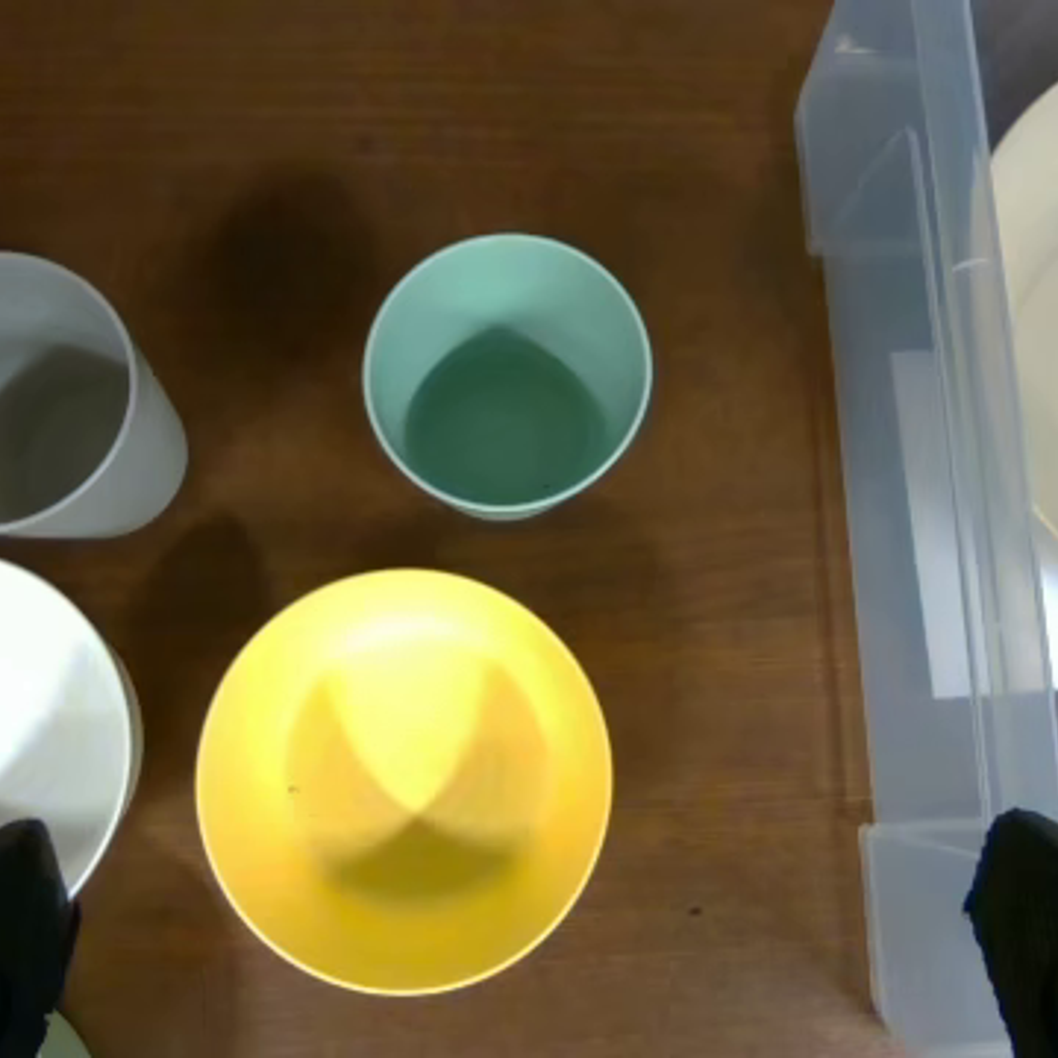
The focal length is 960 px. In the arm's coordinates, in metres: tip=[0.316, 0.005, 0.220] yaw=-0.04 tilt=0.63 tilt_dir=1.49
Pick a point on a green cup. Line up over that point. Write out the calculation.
Green cup: at (506, 348)
Going straight down, the gripper lands at: (505, 749)
Offset right in the image ≈ -0.001 m
Offset up in the image ≈ 0.135 m
Image right, in the arm's axes = (cos(yaw), sin(yaw)) = (cos(-0.04), sin(-0.04)) = (0.999, -0.040)
Image up, in the arm's axes = (-sin(yaw), cos(yaw)) = (0.040, 0.999)
Move = offset right × image right + offset up × image up = -0.001 × (0.999, -0.040) + 0.135 × (0.040, 0.999) = (0.004, 0.135) m
New position = tip + move = (0.316, 0.005) + (0.004, 0.135) = (0.320, 0.140) m
Length of the move = √(0.004² + 0.135²) = 0.135 m
Lined up before the move (within 0.02 m)? 0.135 ≥ 0.02, so no
